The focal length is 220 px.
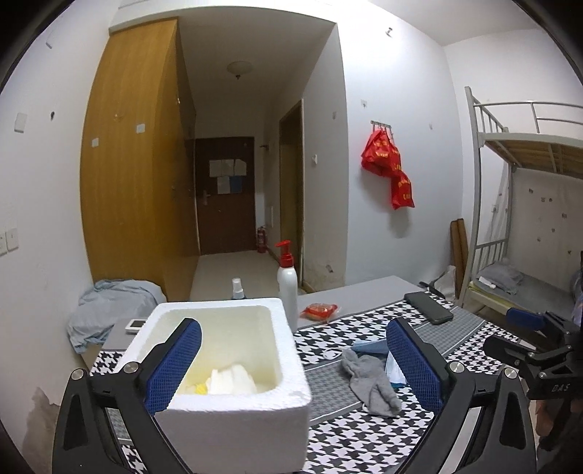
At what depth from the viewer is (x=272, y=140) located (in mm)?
3086

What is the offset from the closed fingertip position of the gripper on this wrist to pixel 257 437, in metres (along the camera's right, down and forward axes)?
(-0.029, 0.112, 0.003)

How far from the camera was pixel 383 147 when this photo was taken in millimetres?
1337

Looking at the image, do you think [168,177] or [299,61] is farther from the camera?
[299,61]

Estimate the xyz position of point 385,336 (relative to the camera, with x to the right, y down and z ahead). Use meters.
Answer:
(0.201, 0.181, 0.437)

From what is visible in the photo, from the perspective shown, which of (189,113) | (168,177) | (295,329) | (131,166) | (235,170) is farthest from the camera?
(235,170)

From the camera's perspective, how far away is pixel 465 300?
4.036ft

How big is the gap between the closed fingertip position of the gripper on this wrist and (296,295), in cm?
33.2

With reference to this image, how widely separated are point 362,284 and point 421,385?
676 mm

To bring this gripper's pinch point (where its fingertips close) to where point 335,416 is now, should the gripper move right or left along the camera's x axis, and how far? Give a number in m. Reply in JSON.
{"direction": "right", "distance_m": 0.062}

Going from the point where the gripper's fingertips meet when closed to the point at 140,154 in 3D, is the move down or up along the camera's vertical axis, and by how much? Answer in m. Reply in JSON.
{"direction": "up", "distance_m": 0.648}

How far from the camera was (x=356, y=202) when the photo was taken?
1.48 meters

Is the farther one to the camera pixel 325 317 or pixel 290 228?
pixel 290 228

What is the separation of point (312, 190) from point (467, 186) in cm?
176.8

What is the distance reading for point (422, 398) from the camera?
0.06 metres

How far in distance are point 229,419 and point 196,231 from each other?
3.81 metres

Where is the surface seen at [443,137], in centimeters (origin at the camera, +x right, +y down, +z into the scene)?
(150.1, -116.2, 164.3)

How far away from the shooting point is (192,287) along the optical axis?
2455 millimetres

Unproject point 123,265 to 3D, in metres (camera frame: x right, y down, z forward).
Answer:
(-1.126, 0.079, 1.175)

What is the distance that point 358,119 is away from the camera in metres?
1.33

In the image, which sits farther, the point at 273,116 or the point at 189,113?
the point at 273,116

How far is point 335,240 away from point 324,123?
970 mm

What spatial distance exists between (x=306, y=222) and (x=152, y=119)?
1.66 m

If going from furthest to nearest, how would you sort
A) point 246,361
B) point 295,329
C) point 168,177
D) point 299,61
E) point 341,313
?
point 299,61
point 168,177
point 341,313
point 295,329
point 246,361

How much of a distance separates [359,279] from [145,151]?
1754 millimetres

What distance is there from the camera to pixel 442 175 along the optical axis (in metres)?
1.73

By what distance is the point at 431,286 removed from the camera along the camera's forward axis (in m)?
1.70
